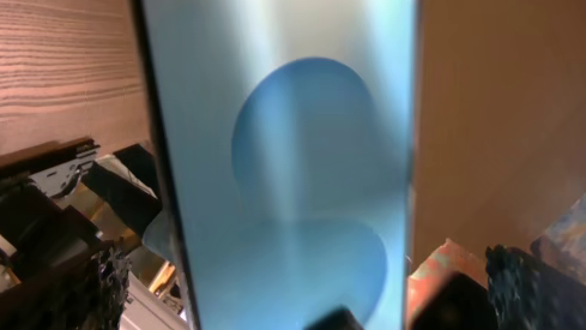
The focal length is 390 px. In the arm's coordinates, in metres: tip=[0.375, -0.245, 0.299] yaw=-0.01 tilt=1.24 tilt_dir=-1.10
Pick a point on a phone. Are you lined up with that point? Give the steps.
Phone: at (276, 15)
Spot straight below the gripper: (265, 227)
Error right in the picture ≈ 0.040 m
Error up in the picture ≈ 0.018 m
Picture right, in the arm's axes = (cos(yaw), sin(yaw)) = (cos(-0.01), sin(-0.01)) = (1.000, -0.010)
Picture up, in the arm's axes = (-sin(yaw), cos(yaw)) = (0.010, 1.000)
Move = error right × picture right + error up × picture up = 0.040 × (1.000, -0.010) + 0.018 × (0.010, 1.000) = (0.040, 0.018) m
Target = tip + move = (0.375, -0.245) + (0.040, 0.018) = (0.415, -0.227) m
Length of the move = √(0.040² + 0.018²) = 0.044 m
Lined up (within 0.02 m)? 0.044 ≥ 0.02, so no
